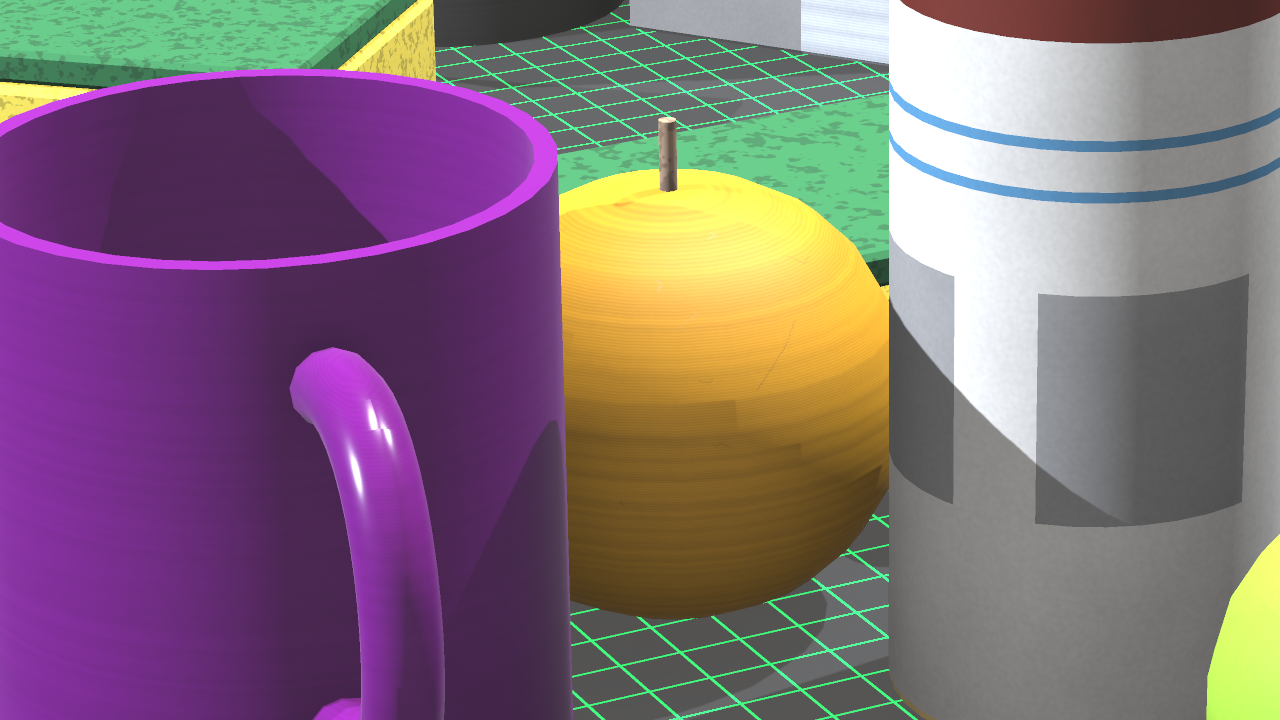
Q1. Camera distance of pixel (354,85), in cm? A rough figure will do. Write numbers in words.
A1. sixty-two centimetres

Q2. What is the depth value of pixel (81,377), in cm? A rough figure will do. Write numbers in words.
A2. fifty-six centimetres

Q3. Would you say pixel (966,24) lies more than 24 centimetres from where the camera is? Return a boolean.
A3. true

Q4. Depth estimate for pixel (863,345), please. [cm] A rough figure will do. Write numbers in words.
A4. sixty-three centimetres

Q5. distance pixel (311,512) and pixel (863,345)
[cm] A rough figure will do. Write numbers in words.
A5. ten centimetres

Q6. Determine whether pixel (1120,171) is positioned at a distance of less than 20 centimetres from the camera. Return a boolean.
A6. false

